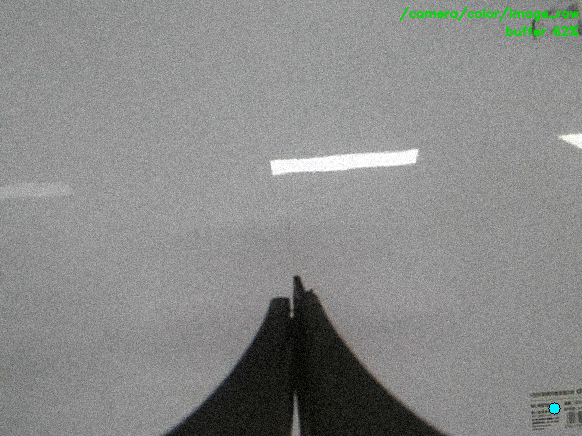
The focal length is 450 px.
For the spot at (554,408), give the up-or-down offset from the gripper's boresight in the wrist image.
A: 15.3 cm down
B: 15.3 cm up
A
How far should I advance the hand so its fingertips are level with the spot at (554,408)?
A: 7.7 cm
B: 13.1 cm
B
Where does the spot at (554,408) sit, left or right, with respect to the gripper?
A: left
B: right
B
